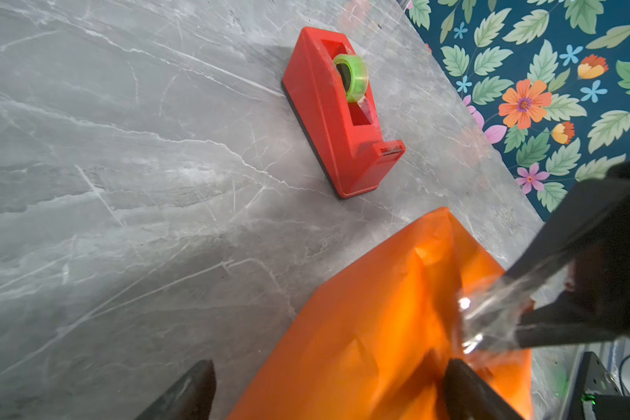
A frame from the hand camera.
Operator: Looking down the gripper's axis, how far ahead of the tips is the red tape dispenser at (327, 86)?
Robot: ~21.2 centimetres
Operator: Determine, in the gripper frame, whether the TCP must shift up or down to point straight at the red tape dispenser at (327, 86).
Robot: up
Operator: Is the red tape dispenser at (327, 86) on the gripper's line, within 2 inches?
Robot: no
